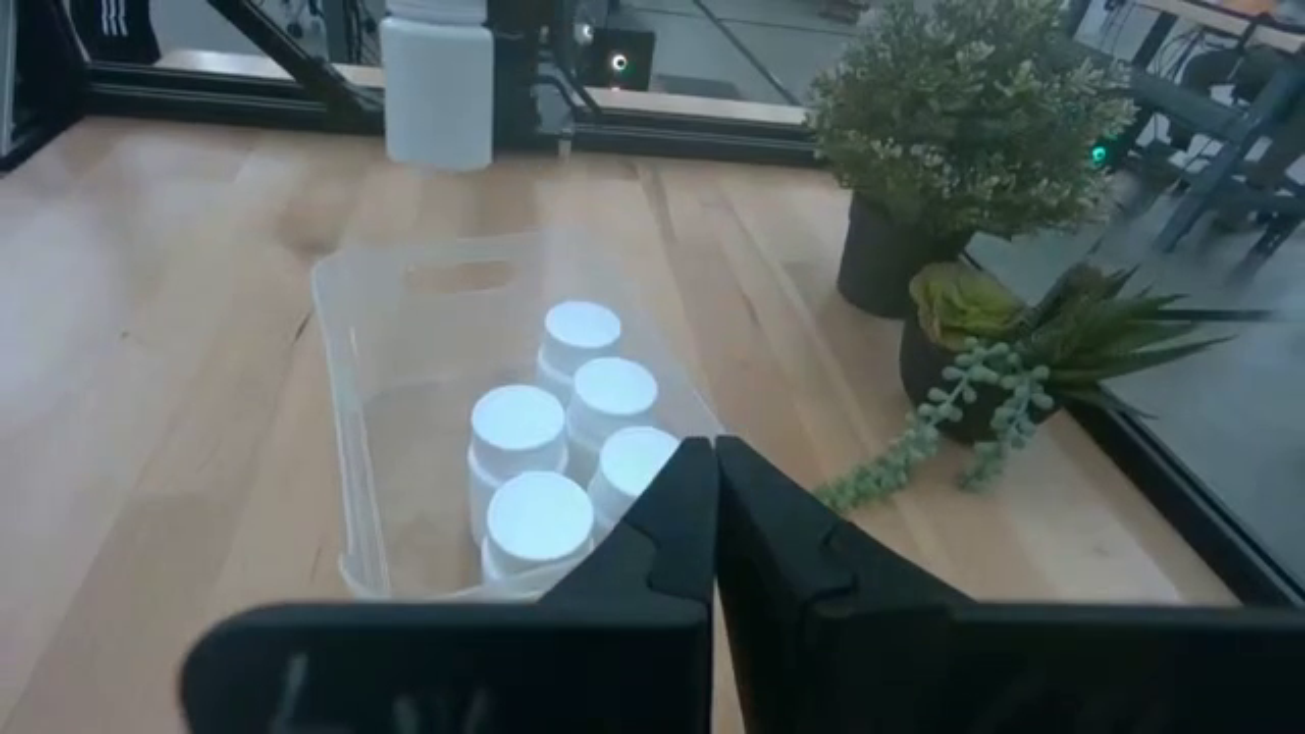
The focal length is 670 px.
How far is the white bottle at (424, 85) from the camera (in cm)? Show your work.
Physical size: about 3.9 cm
Edge pixels: (386, 85), (492, 85)
Size in the image = 492 - 386 = 106 px
Depth = focal length * physical size / size in the image = 670 * 3.9 / 106 = 24.7 cm
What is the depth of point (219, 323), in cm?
38.1
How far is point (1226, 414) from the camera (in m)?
2.04
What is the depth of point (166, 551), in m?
0.27
